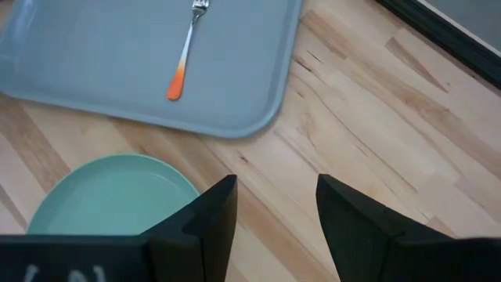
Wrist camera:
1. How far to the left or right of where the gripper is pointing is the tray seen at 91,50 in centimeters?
27.2 cm to the left
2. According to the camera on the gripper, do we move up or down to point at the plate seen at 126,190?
down
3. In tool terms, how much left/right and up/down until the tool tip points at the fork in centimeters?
9.7 cm to the left, 10.7 cm up
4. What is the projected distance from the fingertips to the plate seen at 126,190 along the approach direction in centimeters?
20.4 cm
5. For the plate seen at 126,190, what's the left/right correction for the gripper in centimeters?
18.4 cm to the left
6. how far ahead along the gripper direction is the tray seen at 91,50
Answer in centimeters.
33.5 cm
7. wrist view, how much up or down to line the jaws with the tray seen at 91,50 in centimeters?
5.2 cm up
